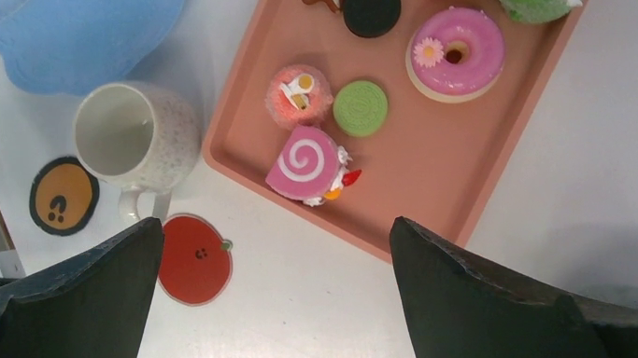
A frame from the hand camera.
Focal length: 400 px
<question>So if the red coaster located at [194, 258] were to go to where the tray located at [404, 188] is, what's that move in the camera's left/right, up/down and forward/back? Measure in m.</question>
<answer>right: 0.18, up: 0.07, back: 0.06</answer>
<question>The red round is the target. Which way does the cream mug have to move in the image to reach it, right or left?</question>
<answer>right</answer>
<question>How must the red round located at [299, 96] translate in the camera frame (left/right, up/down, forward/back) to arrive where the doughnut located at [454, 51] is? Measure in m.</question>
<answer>right: 0.12, up: 0.03, back: 0.01</answer>
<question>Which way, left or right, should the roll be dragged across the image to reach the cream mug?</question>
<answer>left</answer>
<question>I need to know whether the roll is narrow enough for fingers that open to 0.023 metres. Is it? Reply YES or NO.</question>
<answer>NO</answer>
